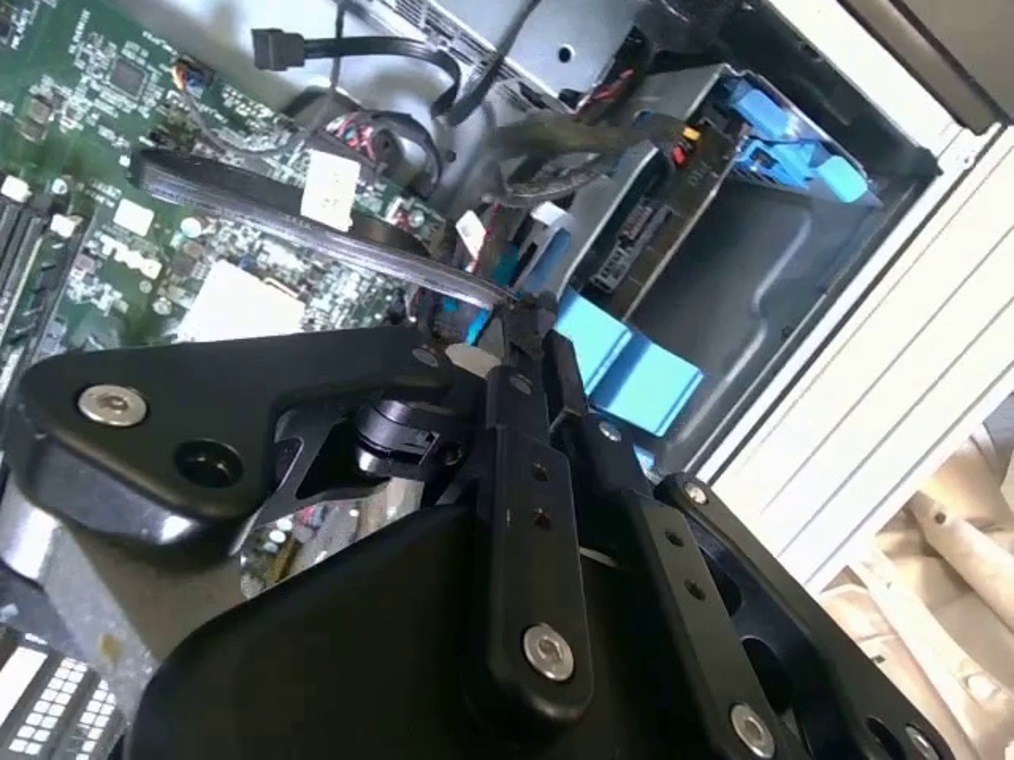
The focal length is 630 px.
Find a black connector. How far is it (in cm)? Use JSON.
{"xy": [279, 51], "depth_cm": 23.8}
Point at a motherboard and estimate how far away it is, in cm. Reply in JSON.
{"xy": [106, 268], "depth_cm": 28.5}
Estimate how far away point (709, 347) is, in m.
0.230
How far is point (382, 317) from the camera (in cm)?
31.6
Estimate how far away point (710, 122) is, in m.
0.174
